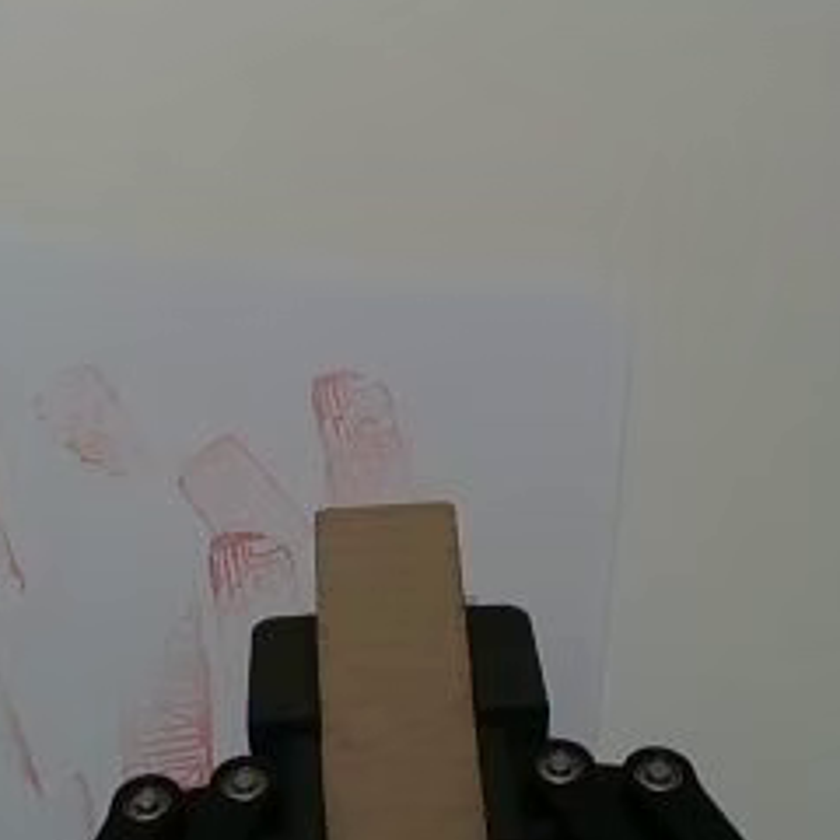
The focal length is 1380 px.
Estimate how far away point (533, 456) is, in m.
0.188
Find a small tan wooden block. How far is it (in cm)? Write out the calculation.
Location: (404, 796)
Opposite edges: (325, 725), (475, 718)
Apparent size = sqrt((475 - 325)**2 + (725 - 718)**2) = 150 px
Actual size ~ 1.7 cm
Depth = focal length * actual size / apparent size = 1380 * 1.7 / 150 = 15.6 cm
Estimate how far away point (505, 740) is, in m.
0.156
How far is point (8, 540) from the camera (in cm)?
18.8
